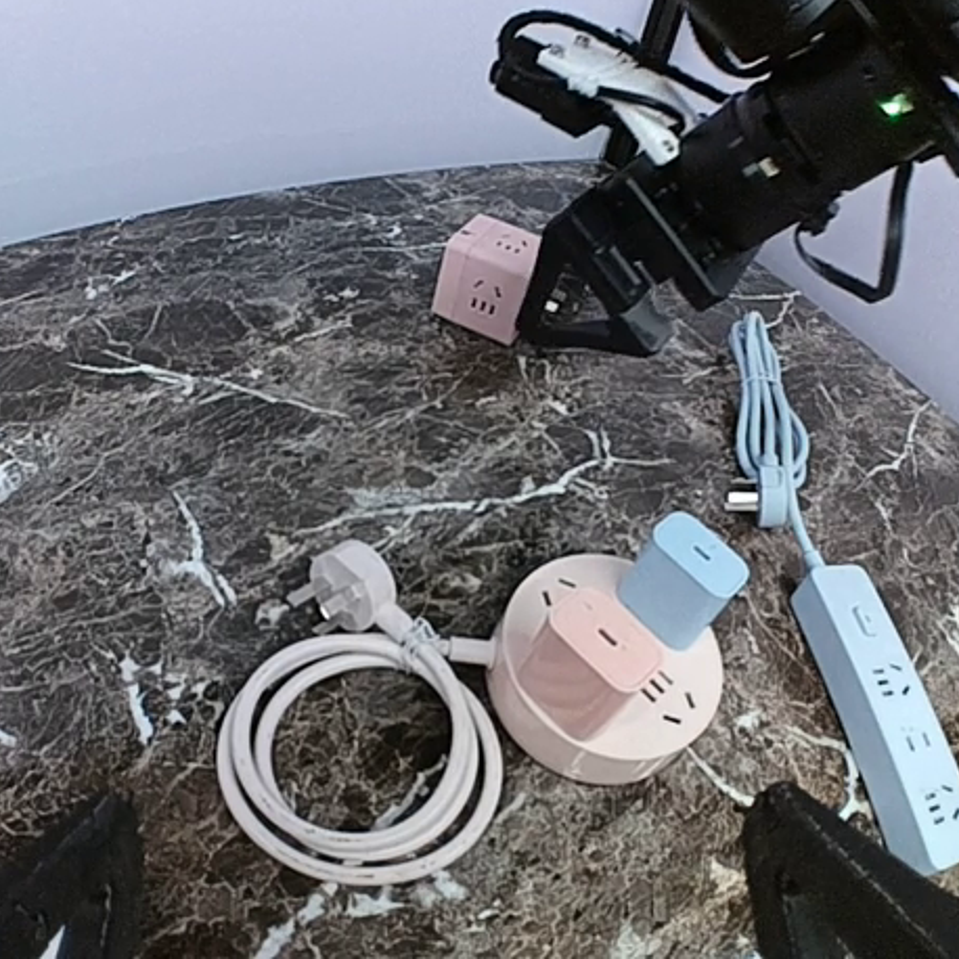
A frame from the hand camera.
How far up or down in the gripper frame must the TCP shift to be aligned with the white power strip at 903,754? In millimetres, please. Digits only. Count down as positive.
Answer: 147
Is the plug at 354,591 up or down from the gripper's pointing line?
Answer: down
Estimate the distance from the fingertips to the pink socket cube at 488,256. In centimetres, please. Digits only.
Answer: 39.2
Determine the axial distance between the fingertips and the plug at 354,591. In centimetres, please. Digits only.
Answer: 17.5
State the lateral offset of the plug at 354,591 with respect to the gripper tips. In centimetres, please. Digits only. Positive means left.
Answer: 3.6
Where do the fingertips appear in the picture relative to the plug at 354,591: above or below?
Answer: below
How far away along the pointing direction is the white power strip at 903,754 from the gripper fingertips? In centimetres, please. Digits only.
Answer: 12.7
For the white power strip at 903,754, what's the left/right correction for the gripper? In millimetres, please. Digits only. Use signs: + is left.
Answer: -214
